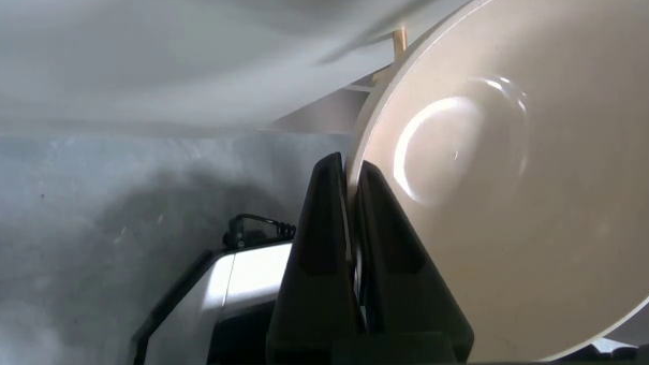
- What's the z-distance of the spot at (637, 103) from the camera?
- 15.9cm.
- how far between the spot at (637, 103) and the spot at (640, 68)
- 1.7cm.
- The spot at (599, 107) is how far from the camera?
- 16.8cm.
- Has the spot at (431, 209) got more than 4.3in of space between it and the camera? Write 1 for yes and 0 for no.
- 1
